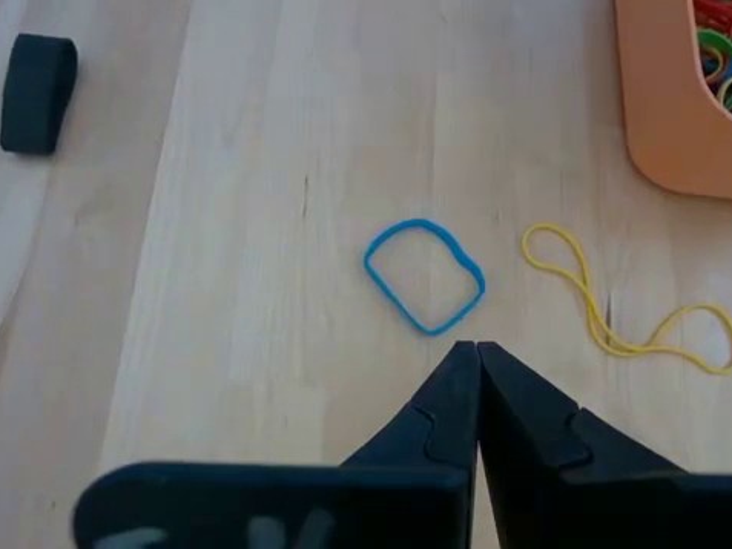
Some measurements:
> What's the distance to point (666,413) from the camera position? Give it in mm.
238
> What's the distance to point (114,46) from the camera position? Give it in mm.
274
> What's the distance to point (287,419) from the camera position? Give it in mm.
227
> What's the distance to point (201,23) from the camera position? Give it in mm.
283
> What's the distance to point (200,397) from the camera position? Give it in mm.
227
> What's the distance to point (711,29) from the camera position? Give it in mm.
287
